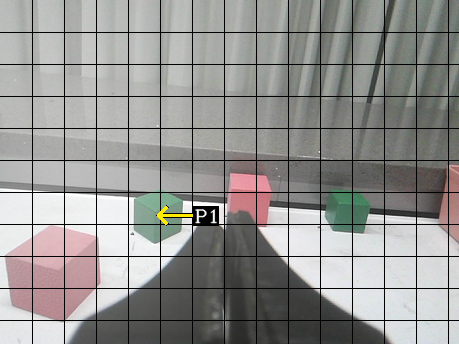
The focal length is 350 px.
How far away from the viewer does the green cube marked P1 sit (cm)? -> 45.8 cm.
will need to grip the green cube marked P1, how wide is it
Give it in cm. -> 6.4 cm.
